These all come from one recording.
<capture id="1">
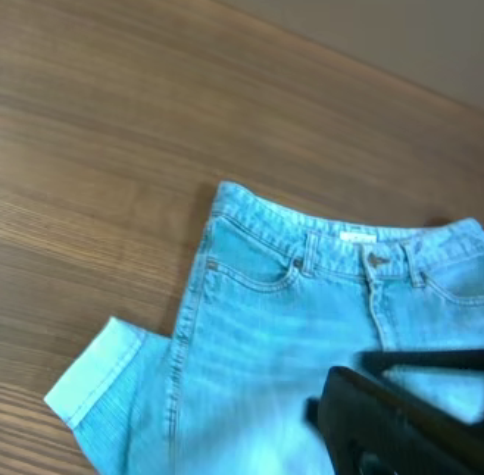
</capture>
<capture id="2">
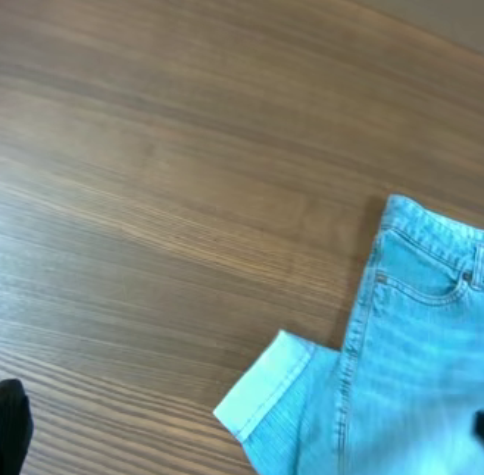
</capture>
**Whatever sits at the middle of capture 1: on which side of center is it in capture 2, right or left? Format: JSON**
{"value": "right"}

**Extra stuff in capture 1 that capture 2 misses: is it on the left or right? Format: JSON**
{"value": "right"}

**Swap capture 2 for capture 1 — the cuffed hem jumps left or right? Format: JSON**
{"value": "left"}

